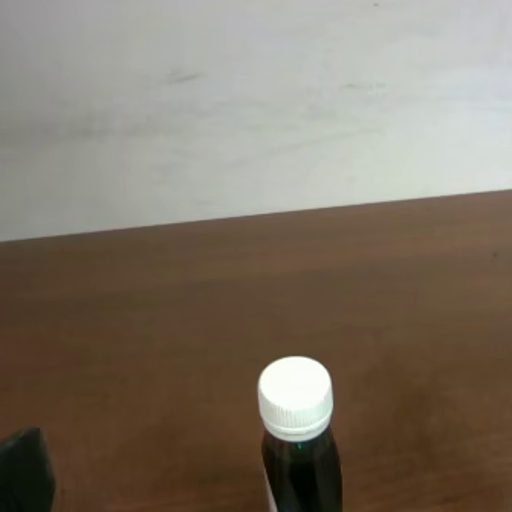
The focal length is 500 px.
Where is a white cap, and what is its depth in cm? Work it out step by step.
Location: (295, 379)
Edge pixels: (295, 356), (295, 440)
Apparent size = 440 − 356 = 84 px
Physical size ≈ 3.4 cm
Distance = focal length × physical size / apparent size = 500 × 3.4 / 84 = 20.2 cm
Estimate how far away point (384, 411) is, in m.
0.330
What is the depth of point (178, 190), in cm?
60.4
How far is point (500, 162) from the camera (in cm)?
63.1
